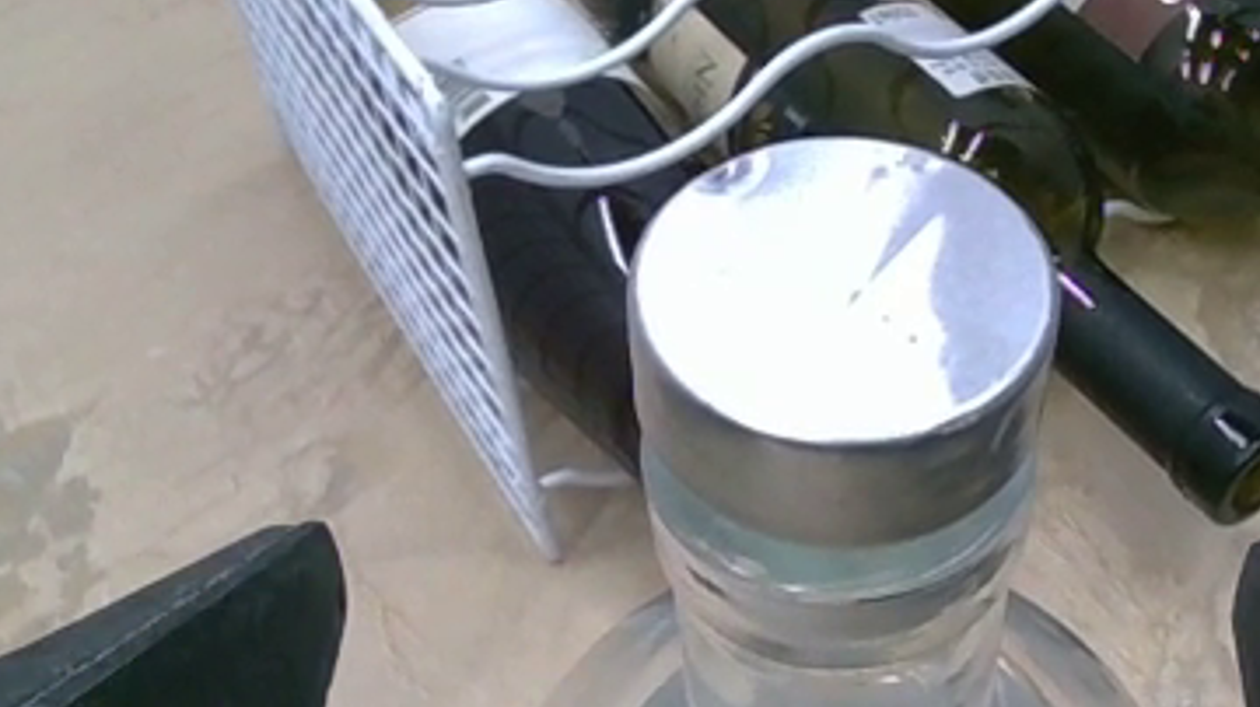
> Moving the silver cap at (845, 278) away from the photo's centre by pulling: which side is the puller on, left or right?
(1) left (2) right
(2)
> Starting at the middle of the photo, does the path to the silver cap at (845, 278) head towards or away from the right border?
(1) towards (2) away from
(1)
